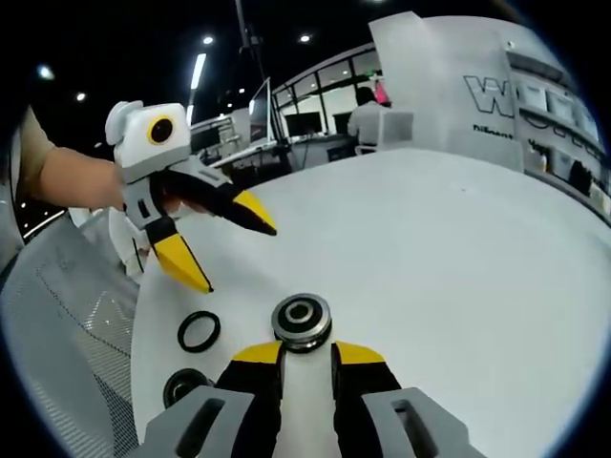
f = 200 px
Please tell me the depth of the spot at column 386, row 279 as seen from the camera.
A. 0.17 meters B. 0.08 meters
Answer:
A.
Can you measure the spot at column 386, row 279 to the spot at column 344, row 96?
A. 27.35 meters B. 14.09 meters C. 7.26 meters D. 3.74 meters
Answer:
D.
the depth at the spot at column 454, row 111?
A. 0.30 meters B. 2.73 meters C. 1.31 meters D. 0.63 meters
Answer:
C.
